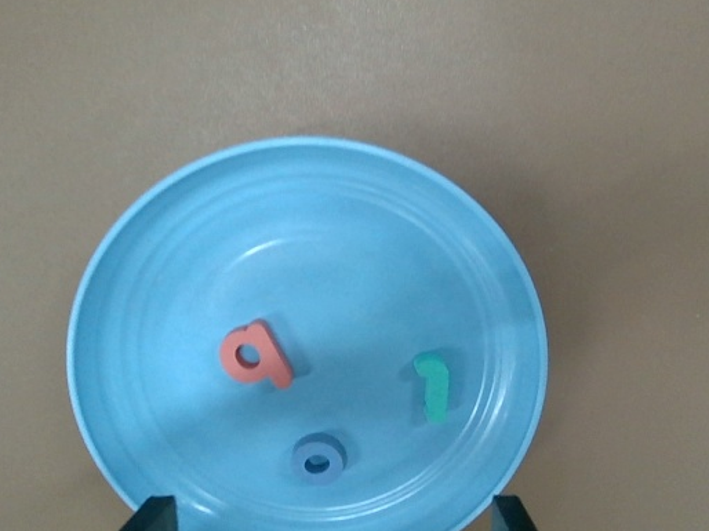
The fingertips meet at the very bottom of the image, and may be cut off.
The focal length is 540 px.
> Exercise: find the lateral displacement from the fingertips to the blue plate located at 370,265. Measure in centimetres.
right by 1.0 centimetres
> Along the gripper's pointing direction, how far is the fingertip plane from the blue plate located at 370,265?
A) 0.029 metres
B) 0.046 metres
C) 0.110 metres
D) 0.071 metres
D)
